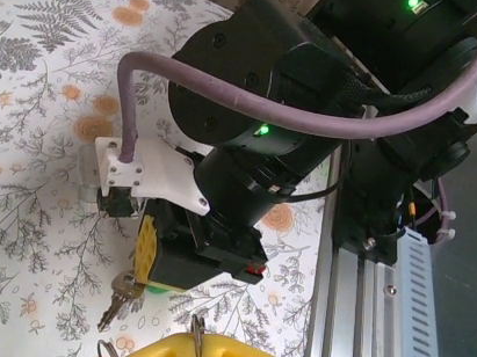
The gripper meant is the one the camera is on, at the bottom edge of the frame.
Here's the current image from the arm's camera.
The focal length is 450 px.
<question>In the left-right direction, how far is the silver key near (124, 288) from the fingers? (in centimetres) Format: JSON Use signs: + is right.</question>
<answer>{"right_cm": -5.4}</answer>
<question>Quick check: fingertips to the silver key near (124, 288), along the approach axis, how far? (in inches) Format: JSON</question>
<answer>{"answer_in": 8.6}</answer>
